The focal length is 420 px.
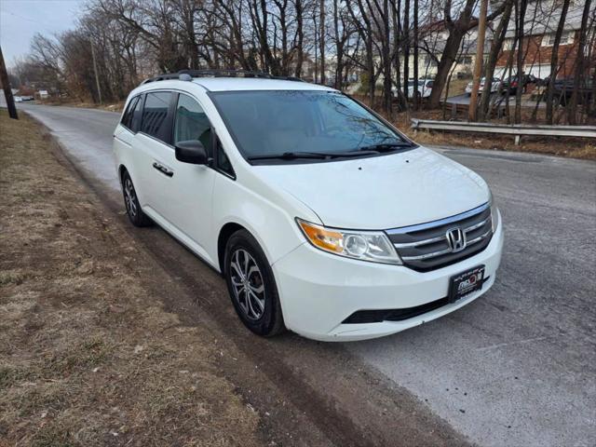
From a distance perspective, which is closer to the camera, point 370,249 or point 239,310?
point 370,249

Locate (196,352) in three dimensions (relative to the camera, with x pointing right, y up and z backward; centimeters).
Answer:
(-68, -86, -279)

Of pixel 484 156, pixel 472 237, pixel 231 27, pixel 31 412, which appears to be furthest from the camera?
pixel 231 27

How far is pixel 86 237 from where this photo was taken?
4914mm

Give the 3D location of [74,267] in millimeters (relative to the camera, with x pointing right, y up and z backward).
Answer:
(-2152, -425, -3994)

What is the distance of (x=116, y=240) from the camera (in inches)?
193

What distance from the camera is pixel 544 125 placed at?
11.2 meters

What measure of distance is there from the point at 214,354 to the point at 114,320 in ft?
2.94

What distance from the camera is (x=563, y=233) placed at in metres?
4.62

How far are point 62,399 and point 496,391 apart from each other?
2.46 meters

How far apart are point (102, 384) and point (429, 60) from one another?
19.1m

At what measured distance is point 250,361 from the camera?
2727 millimetres

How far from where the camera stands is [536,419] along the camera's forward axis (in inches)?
87.7

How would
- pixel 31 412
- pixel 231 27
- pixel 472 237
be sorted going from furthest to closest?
pixel 231 27
pixel 472 237
pixel 31 412

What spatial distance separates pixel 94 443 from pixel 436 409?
1.80 m

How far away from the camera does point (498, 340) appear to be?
2863 millimetres

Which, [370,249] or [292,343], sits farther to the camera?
[292,343]

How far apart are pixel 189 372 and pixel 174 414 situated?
0.35 m

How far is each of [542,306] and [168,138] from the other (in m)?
3.58

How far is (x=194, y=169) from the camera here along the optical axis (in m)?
3.42

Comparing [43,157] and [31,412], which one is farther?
[43,157]

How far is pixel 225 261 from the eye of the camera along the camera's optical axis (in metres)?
3.13

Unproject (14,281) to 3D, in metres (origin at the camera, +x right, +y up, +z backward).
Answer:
(-2.46, -0.51, -3.61)
